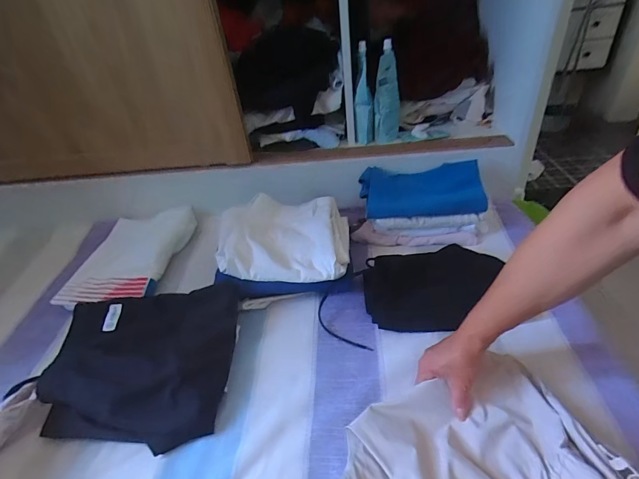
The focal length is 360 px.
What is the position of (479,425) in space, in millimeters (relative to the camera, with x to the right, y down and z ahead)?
(207, 241, 458)

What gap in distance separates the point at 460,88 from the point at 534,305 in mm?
635

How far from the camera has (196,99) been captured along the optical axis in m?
0.799

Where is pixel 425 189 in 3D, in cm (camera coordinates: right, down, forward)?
(22.9, -10.9, 76.6)

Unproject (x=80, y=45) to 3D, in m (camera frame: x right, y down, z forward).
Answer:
(-0.483, -0.393, 0.733)

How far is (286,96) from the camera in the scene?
1.006 meters

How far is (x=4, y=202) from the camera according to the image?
85.7cm

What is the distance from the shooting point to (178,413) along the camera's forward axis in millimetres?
513

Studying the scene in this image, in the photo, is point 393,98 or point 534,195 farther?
point 534,195

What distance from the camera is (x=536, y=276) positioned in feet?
1.229

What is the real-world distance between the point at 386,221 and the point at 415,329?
9.37 inches

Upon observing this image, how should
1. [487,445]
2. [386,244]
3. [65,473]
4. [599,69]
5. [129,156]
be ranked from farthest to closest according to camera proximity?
1. [599,69]
2. [129,156]
3. [386,244]
4. [65,473]
5. [487,445]

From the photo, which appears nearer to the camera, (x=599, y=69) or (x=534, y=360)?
(x=534, y=360)

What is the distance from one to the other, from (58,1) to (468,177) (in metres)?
0.867

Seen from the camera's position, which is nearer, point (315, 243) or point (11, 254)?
point (315, 243)

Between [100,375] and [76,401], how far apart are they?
4.9 centimetres

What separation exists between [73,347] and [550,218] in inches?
27.09

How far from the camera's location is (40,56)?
0.730 m

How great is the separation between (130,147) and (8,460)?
0.646 m

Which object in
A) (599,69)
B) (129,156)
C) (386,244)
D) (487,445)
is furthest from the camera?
(599,69)

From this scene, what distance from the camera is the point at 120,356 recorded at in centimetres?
56.5

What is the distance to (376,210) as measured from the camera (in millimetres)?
746

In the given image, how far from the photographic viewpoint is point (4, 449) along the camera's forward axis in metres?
0.523
